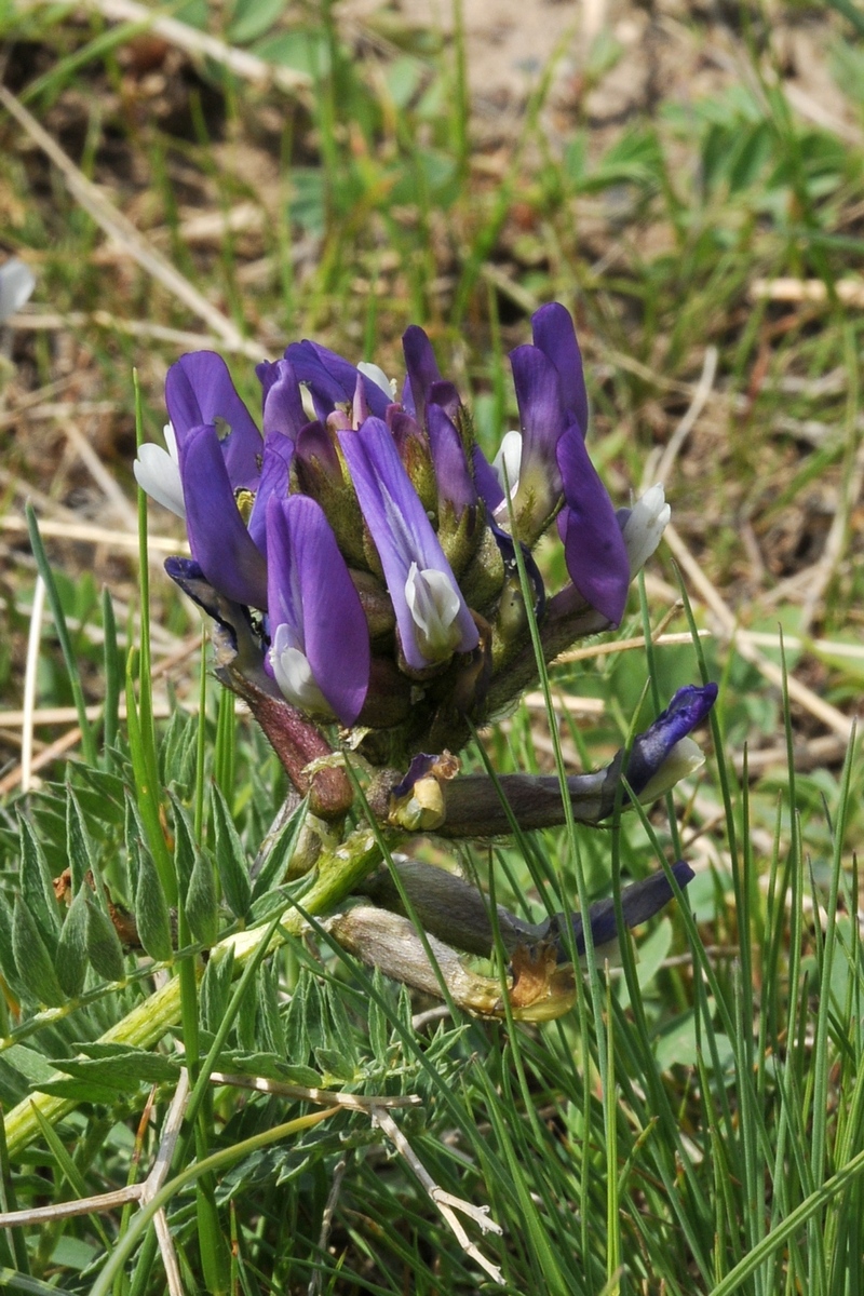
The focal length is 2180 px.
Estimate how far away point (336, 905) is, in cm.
15.6
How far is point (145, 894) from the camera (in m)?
0.150
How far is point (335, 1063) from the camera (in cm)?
15.6
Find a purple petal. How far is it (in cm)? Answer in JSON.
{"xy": [400, 530], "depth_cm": 15.0}
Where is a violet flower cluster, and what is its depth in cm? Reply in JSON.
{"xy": [409, 589], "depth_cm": 14.7}
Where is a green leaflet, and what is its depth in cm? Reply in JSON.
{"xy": [38, 883], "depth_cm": 15.6}
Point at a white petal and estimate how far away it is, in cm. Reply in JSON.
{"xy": [433, 611], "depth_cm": 14.7}
